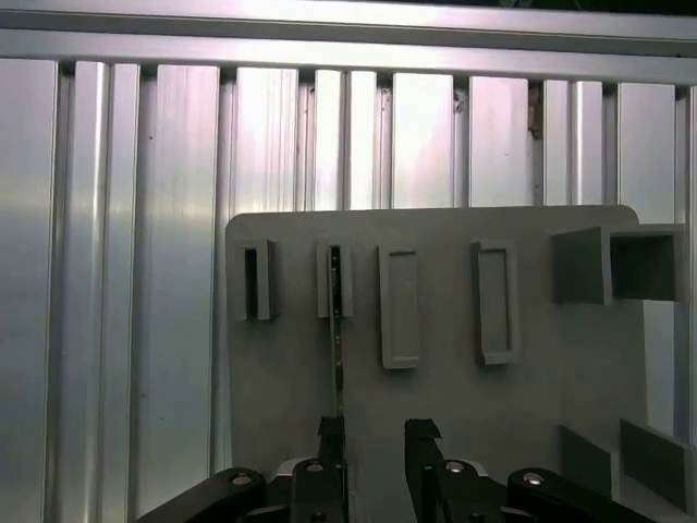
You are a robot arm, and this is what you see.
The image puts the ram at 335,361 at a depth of 20 centimetres.
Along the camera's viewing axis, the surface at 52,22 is 21 centimetres out.
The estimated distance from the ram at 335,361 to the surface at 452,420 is 6 centimetres.
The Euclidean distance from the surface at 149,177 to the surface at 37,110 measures 6 centimetres.
